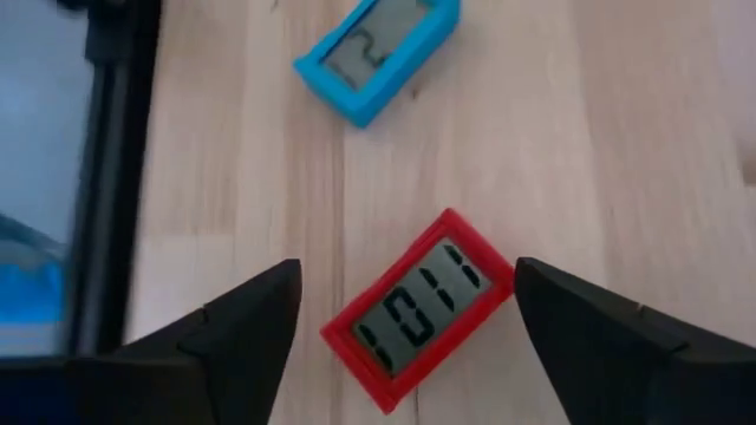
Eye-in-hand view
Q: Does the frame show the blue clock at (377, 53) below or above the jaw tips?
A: above
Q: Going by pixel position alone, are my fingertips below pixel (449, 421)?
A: no
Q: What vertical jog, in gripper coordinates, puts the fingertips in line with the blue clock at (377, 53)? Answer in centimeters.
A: up 6.1 cm
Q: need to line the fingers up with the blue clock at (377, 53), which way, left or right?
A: left
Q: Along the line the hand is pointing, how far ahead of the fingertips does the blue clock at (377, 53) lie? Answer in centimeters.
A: 6.7 cm
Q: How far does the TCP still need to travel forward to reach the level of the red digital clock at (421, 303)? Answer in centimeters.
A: 1.4 cm
